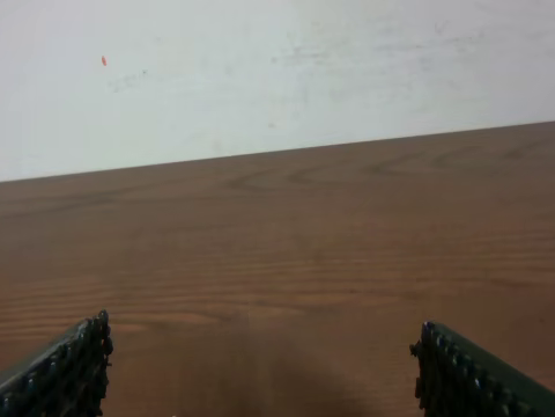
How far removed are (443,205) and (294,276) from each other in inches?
8.26

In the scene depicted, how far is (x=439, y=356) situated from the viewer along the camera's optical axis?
0.085 m

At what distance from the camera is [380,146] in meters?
0.608

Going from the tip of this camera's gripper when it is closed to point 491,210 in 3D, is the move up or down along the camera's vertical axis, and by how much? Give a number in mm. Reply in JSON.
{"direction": "up", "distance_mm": 32}

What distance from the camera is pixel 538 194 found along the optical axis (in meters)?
0.453

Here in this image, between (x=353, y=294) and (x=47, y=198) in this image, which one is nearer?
(x=353, y=294)

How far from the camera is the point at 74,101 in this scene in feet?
1.868

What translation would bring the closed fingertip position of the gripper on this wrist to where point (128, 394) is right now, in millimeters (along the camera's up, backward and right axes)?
(-101, -173, -105)

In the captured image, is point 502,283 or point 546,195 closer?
point 502,283

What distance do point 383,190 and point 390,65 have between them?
222 mm

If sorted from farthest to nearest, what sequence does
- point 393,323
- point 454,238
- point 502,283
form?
point 454,238 > point 502,283 > point 393,323

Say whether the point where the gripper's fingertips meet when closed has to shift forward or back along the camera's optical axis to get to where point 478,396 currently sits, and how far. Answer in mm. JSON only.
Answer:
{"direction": "back", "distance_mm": 24}

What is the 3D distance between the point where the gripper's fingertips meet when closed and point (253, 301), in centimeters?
25.0

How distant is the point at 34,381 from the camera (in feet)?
0.214

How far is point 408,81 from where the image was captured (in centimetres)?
59.6

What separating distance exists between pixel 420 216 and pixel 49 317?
0.395 meters

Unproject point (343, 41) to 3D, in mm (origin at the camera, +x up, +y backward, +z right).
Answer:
(248, -557, 98)

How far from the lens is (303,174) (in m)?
0.545

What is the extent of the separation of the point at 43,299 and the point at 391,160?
1.557ft

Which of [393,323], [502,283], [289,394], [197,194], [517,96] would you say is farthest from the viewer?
[517,96]

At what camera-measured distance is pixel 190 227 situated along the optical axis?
45.1cm

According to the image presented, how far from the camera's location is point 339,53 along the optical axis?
56.6 cm

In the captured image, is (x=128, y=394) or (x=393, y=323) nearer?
(x=128, y=394)

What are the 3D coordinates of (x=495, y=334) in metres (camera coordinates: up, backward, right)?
(-0.097, -0.290, 0.168)

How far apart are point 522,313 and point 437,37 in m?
0.433

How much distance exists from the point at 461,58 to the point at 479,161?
6.85 inches

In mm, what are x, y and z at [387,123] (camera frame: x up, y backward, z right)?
(142, -629, 184)
